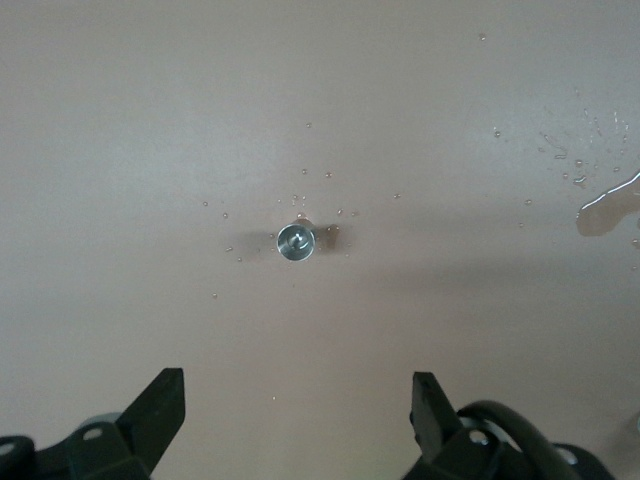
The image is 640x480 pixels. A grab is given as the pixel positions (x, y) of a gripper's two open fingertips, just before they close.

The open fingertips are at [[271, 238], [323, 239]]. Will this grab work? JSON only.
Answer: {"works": true}

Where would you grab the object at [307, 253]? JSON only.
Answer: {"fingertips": [[275, 227], [318, 252]]}

